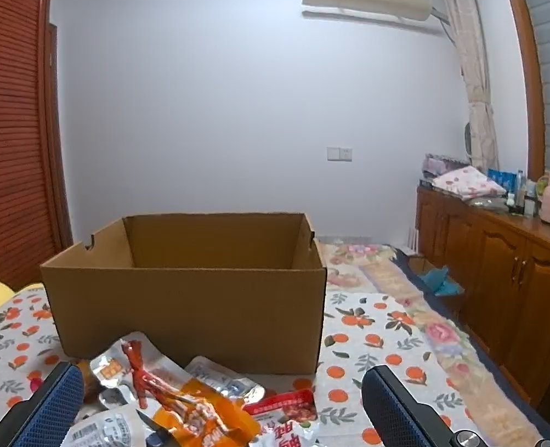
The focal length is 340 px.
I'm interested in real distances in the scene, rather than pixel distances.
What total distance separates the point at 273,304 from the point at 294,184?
2.160 m

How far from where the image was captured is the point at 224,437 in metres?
0.235

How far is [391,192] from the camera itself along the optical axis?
2.508 m

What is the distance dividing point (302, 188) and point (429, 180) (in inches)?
38.05

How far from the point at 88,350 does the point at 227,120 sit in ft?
7.017

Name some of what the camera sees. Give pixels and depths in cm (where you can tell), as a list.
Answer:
- orange packet (204, 426): 23.4 cm
- wooden sideboard (522, 272)
- bed (391, 278): 132.1 cm
- open cardboard box (188, 311): 31.5 cm

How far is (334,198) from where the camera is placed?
2493 mm

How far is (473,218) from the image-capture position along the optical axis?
1722mm

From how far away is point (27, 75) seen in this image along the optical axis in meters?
1.008

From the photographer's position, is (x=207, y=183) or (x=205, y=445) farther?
(x=207, y=183)

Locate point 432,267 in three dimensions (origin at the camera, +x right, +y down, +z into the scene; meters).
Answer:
(1.134, 0.280, 2.217)

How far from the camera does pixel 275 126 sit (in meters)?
2.319

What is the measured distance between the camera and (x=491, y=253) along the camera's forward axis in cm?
152.9

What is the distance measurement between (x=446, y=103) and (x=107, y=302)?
275.9 cm

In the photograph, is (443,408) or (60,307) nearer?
(443,408)

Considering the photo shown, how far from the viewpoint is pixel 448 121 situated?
7.772 ft

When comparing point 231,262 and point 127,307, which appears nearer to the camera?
point 127,307

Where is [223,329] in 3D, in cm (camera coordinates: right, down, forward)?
(-5.0, 10.6, 32.2)
